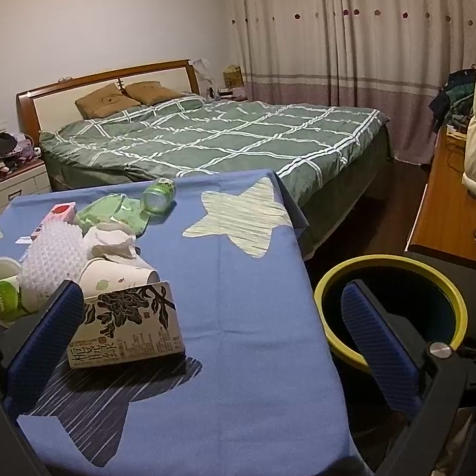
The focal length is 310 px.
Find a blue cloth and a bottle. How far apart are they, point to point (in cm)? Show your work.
Blue cloth: pixel (250, 429), depth ≈ 20.4 cm
Bottle: pixel (159, 195), depth ≈ 56.6 cm
Offset across the image ≈ 23.1 cm
Depth offset = 56.6 - 20.4 = 36.2 cm
Total distance = √(offset across the image² + depth offset²) = √(23.1² + 36.2²) = 42.9 cm
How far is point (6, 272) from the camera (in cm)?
32.3
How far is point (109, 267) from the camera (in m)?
0.344
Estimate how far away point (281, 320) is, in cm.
31.5
